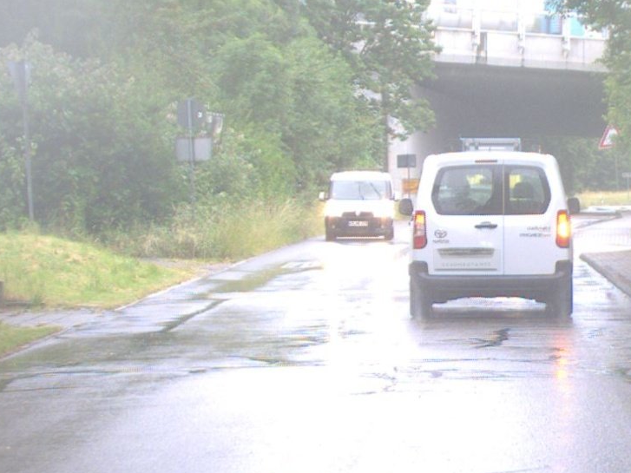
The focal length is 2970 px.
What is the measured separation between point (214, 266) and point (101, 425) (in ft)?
93.6

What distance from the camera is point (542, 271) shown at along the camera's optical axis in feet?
103

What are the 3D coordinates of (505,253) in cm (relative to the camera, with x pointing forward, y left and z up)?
(3146, -201, -18)

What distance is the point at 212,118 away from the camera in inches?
2556

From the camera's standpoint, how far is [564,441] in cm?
1706

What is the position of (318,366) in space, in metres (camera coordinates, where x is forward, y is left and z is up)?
(23.18, -0.03, -1.00)

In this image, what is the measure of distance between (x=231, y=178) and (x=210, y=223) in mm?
7208

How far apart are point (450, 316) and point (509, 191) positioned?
1451mm

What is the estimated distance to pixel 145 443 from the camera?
1683 centimetres

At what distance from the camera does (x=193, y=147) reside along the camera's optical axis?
5882cm

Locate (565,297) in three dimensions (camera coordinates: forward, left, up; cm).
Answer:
(3172, -267, -64)

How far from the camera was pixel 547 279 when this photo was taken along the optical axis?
31315mm

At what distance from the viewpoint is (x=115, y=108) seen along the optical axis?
56859 mm

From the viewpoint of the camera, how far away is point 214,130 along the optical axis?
59217mm

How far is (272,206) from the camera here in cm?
6214
